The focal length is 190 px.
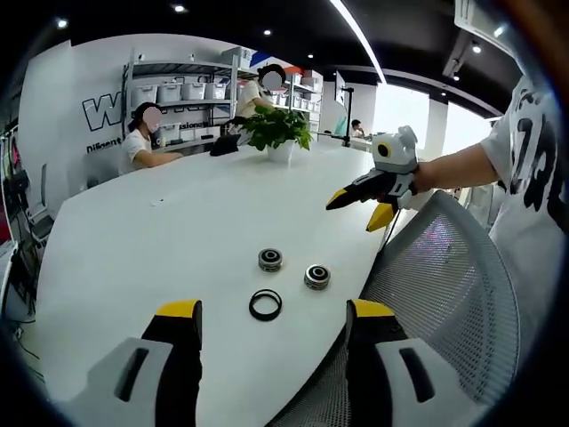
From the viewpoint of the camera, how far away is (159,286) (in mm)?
252

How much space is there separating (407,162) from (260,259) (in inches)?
11.45

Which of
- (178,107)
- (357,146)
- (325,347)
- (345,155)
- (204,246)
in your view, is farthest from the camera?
(357,146)

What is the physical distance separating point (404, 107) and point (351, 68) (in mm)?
1635

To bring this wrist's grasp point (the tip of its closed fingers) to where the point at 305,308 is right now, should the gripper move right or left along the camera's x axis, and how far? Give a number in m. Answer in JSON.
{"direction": "right", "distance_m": 0.030}

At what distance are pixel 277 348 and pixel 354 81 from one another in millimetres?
5597

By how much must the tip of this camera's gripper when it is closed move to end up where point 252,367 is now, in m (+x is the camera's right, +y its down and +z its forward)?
(-0.039, 0.117, 0.050)

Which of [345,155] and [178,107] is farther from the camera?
[178,107]

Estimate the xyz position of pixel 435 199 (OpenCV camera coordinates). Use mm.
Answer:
(288, -34, 268)

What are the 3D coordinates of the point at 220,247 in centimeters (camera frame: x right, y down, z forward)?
(-12.4, 6.0, 35.6)

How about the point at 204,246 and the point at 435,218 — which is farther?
the point at 204,246

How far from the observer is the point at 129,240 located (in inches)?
13.50

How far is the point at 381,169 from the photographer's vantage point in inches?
11.88

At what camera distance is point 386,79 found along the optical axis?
127.37 inches

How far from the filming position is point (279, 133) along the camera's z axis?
0.844 metres

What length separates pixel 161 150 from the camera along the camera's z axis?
67.25 inches

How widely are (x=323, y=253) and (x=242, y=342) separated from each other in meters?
0.227

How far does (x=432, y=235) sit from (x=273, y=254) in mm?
282

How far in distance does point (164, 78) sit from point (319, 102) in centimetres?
342.4

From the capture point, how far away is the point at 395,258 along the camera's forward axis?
1.048 feet

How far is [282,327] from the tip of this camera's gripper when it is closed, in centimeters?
13.5

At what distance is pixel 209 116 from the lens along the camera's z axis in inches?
99.53

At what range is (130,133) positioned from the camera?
2.878ft

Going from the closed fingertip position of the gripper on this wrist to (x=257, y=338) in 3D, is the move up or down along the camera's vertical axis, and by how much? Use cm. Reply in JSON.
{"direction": "down", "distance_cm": 9.5}

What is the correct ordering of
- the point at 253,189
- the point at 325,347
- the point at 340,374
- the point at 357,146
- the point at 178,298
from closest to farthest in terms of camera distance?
the point at 340,374 → the point at 325,347 → the point at 178,298 → the point at 253,189 → the point at 357,146

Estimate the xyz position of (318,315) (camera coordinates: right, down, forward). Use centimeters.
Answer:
(5.1, 13.8, 23.8)
